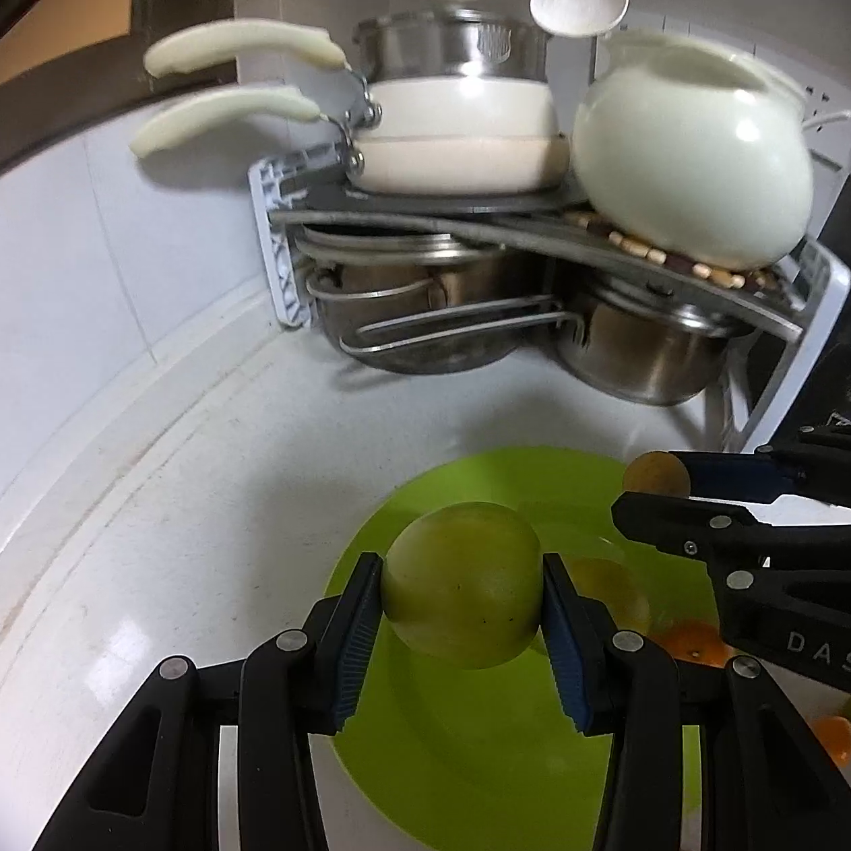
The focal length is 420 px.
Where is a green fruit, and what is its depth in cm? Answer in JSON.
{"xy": [461, 579], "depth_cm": 9.7}
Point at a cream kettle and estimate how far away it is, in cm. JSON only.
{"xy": [690, 150], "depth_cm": 13.1}
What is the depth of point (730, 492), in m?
0.134
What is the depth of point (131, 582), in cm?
19.0
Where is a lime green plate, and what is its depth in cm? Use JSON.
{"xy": [476, 765], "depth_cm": 14.0}
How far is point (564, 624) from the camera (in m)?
0.086
